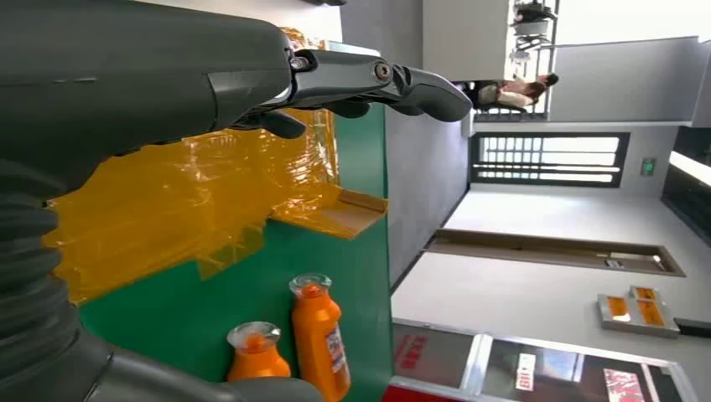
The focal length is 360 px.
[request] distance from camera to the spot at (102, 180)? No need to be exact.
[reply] 0.33 meters
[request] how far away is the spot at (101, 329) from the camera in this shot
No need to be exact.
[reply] 0.35 meters
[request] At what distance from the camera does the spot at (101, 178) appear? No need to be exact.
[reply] 0.33 meters
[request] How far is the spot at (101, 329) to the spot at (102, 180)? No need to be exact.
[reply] 0.14 meters
